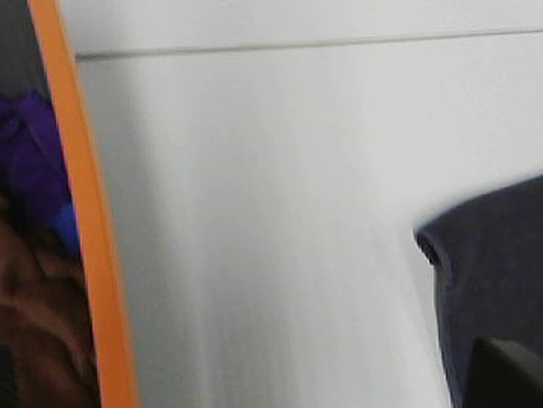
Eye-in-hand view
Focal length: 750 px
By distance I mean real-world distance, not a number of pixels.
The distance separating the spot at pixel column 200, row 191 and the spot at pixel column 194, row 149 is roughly 28 mm.
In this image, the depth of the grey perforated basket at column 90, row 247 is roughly 243 mm.
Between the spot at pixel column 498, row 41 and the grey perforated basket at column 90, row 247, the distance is 358 mm.
